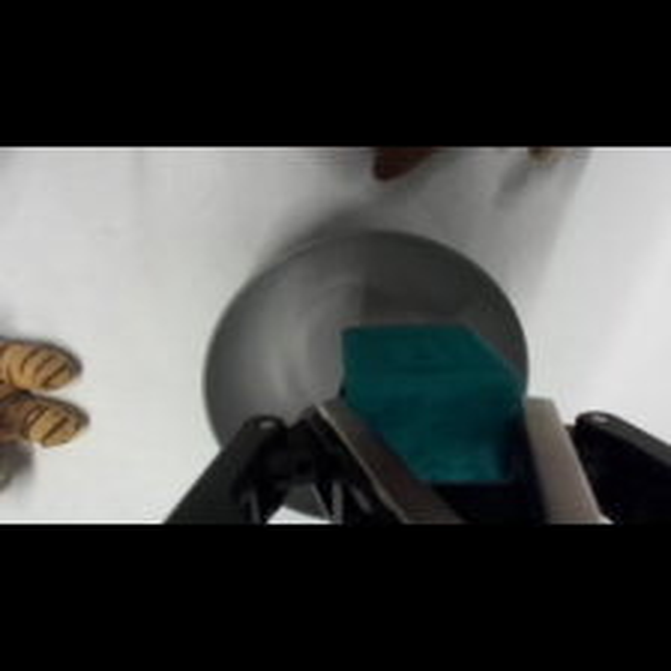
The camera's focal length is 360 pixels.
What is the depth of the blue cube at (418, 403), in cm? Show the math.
True size ≈ 5.0 cm
Opposite edges: (354, 407), (519, 399)
Apparent size = √((519 - 354)² + (407 - 399)²) = 165 px
Distance = focal length · true size / apparent size = 360 · 5.0 / 165 = 10.9 cm
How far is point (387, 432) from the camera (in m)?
0.113
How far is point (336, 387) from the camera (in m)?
0.248
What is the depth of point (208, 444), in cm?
26.9
